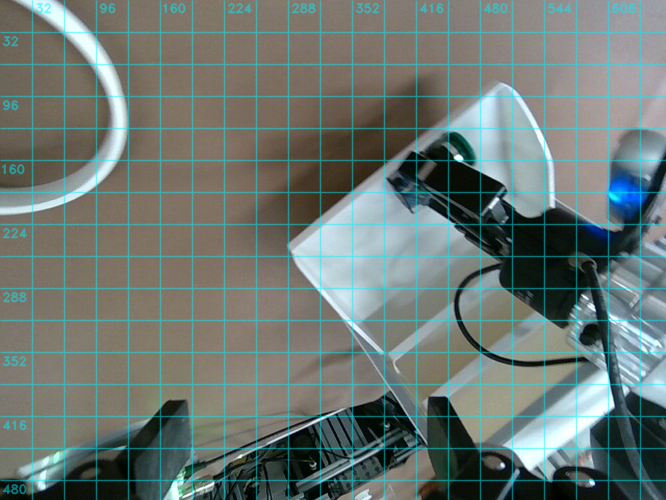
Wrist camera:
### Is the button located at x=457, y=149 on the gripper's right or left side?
right

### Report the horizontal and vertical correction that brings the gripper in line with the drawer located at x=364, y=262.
4.2 centimetres to the right / 2.8 centimetres up

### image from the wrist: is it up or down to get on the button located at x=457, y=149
up

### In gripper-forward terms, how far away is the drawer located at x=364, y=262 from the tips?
approximately 30.0 centimetres

